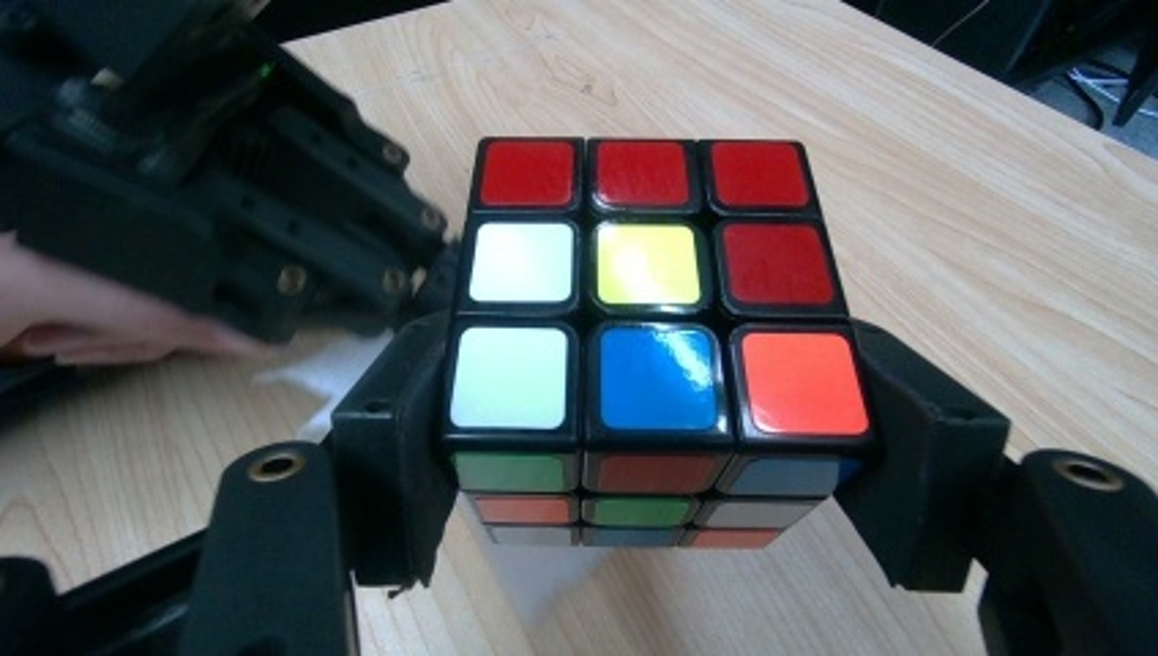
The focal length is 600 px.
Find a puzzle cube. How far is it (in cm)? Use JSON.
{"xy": [651, 274], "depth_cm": 7.7}
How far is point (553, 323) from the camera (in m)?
0.073
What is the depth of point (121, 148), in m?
0.106
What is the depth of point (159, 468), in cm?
18.8
